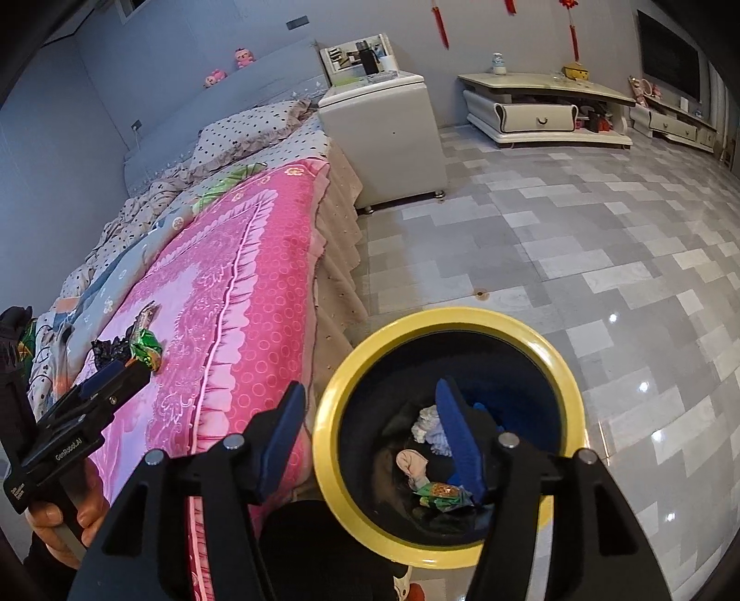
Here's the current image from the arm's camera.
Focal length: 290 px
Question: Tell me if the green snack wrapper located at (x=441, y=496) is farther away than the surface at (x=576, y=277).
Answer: no

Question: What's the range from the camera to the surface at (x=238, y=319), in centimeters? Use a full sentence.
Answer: Measured from the camera, the surface at (x=238, y=319) is 35.1 centimeters away.

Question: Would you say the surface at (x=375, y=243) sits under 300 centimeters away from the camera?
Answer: yes

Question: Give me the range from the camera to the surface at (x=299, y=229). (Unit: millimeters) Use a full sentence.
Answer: The distance from the camera to the surface at (x=299, y=229) is 483 millimeters.

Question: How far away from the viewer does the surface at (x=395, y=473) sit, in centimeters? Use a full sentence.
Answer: The surface at (x=395, y=473) is at a depth of 42.8 centimeters.

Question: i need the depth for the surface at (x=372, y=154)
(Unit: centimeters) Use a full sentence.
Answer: From the lens, the surface at (x=372, y=154) is about 107.6 centimeters away.

